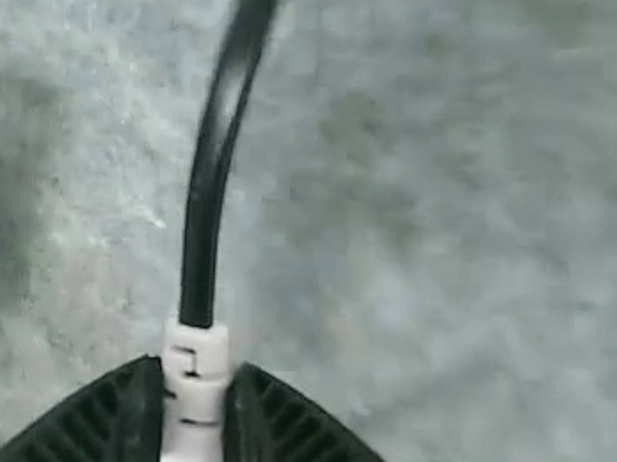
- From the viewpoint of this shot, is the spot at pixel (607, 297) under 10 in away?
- Yes.
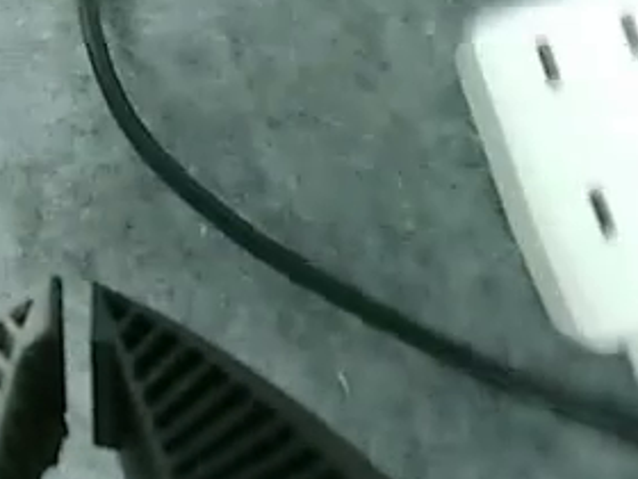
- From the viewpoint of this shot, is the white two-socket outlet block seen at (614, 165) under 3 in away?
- No.
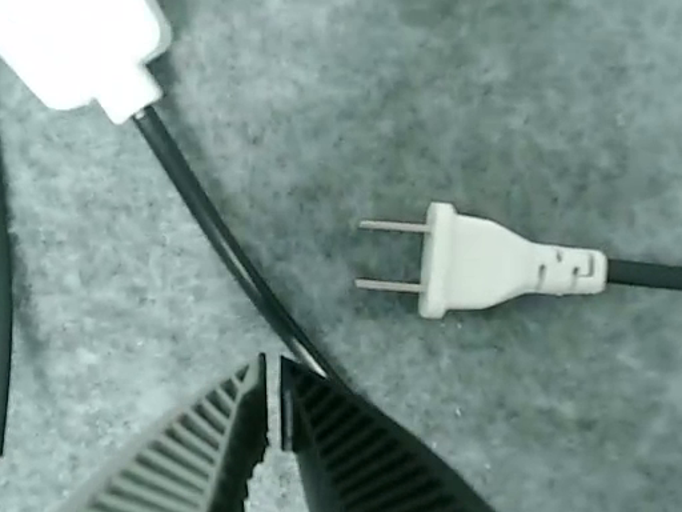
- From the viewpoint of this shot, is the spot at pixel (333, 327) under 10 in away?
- Yes.
